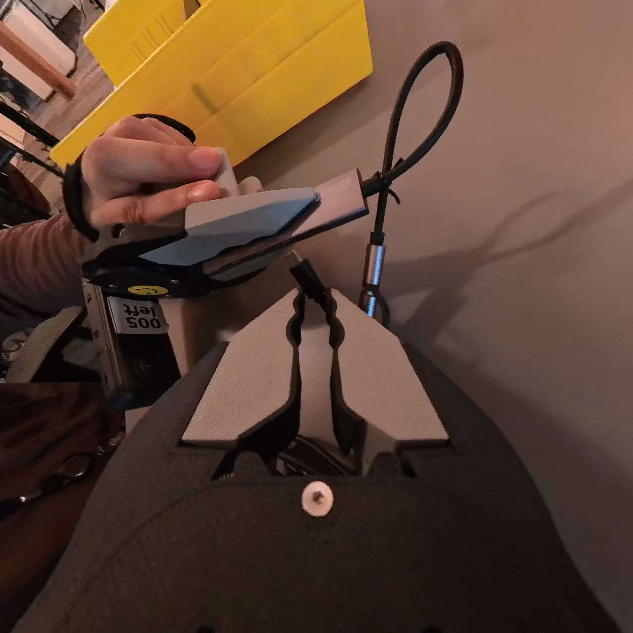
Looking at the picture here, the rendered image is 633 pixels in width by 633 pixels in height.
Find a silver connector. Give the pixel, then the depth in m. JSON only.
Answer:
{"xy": [375, 270], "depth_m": 0.140}

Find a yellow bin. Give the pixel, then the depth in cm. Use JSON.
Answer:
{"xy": [239, 78], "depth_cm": 20.9}

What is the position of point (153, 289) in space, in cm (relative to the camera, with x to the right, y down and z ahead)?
(-11.8, -2.0, 19.3)

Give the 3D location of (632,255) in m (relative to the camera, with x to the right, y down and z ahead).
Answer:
(0.151, -0.029, 0.127)

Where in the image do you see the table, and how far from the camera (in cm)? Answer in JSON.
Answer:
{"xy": [513, 308], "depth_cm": 14.1}

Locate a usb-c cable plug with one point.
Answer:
[305,274]

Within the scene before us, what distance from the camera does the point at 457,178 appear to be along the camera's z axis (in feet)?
0.576

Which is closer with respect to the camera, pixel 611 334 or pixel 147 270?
pixel 611 334

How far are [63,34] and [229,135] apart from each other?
724.0 cm

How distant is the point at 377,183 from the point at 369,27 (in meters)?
0.262

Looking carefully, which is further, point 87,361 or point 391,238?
point 87,361

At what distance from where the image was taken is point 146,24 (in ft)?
0.985

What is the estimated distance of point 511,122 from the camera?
17.1 centimetres

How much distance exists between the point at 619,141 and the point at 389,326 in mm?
156

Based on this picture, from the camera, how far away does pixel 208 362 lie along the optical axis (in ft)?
0.282

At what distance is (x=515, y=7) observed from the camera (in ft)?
0.640

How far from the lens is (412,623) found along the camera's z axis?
0.121ft

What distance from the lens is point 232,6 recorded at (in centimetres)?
17.2

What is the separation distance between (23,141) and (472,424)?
5543mm

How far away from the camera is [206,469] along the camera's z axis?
0.189 feet

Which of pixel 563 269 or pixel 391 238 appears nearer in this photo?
pixel 563 269
